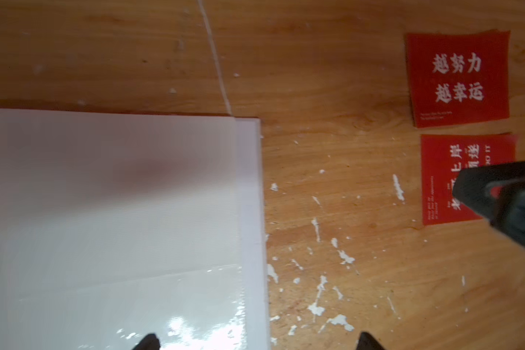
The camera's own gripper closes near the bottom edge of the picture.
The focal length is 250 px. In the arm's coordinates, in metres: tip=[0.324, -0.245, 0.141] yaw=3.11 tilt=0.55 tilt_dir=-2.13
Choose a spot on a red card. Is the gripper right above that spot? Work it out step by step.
Red card: at (457, 66)
Going straight down, the gripper lands at: (213, 272)
Error right in the image: about 0.278 m
Error up in the image: about 0.205 m
Image right, in the arm's axes = (cos(yaw), sin(yaw)) = (cos(3.11), sin(3.11)) = (-1.000, 0.032)
Image up, in the arm's axes = (-sin(yaw), cos(yaw)) = (-0.032, -1.000)
Move = error right * image right + error up * image up = 0.278 * (-1.000, 0.032) + 0.205 * (-0.032, -1.000) = (-0.285, -0.196) m
Goal = tip + move = (0.324, -0.245) + (-0.285, -0.196) = (0.039, -0.441) m
Length of the move = sqrt((-0.285)^2 + (-0.196)^2) = 0.346 m
Lined up (within 0.02 m)? 0.346 >= 0.02, so no
